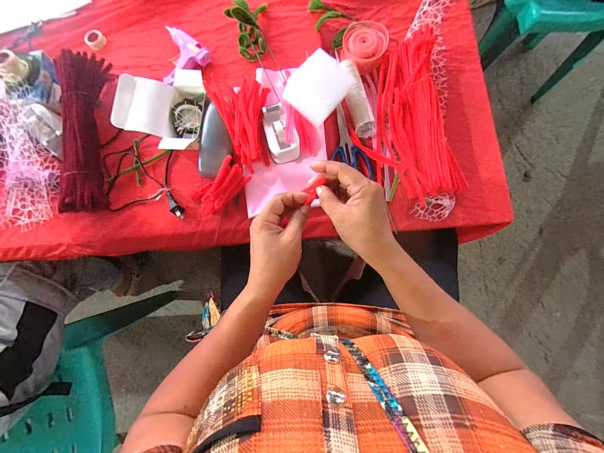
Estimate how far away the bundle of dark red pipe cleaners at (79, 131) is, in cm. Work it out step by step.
Opposite edges: (82, 52), (88, 212)
True size ≈ 29.0 cm
Apparent size = √((88 − 82)² + (212 − 52)²) = 160 px
Focal length ≈ 270 px
Distance from the camera = focal length × true size ÷ apparent size = 270 × 29.0 ÷ 160 = 48.9 cm
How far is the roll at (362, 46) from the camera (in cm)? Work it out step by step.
Opposite edges: (362, 20), (362, 73)
True size ≈ 10.3 cm
Apparent size = 73 − 20 = 53 px
Distance from the camera = focal length × true size ÷ apparent size = 270 × 10.3 ÷ 53 = 52.5 cm
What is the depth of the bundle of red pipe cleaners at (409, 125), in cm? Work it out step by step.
Opposite edges: (391, 48), (423, 203)
True size ≈ 28.7 cm
Apparent size = √((423 − 391)² + (203 − 48)²) = 158 px
Distance from the camera = focal length × true size ÷ apparent size = 270 × 28.7 ÷ 158 = 49.0 cm
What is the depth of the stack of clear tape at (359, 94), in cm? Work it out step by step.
Opposite edges: (344, 59), (369, 138)
True size ≈ 15.6 cm
Apparent size = √((369 − 344)² + (138 − 59)²) = 83 px
Distance from the camera = focal length × true size ÷ apparent size = 270 × 15.6 ÷ 83 = 50.7 cm
